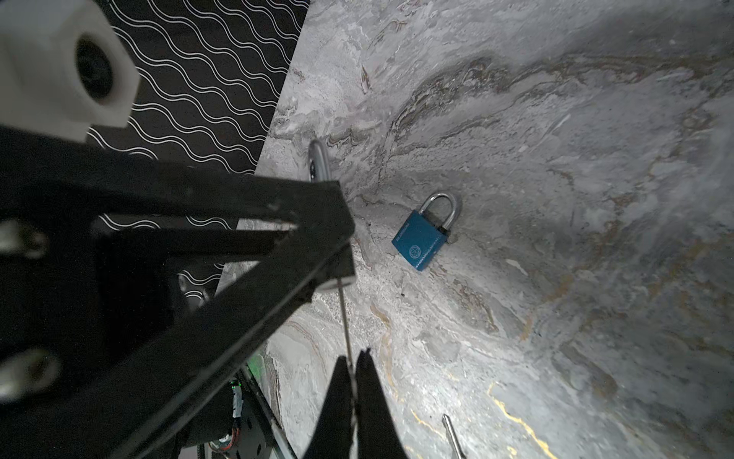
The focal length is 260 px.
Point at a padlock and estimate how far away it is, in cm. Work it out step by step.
Position in the image: (419, 240)
Edge pixels: (410, 214), (446, 239)
Apparent span = sqrt((446 - 410)^2 + (239 - 214)^2) = 44 px
Actual span: about 3.6 cm
Depth = focal length * actual span / apparent span = 260 * 3.6 / 44 = 21.3 cm
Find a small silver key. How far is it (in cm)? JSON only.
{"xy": [452, 435], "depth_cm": 16.9}
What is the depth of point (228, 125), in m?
0.566
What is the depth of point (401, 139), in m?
0.269
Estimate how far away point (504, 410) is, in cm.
15.5
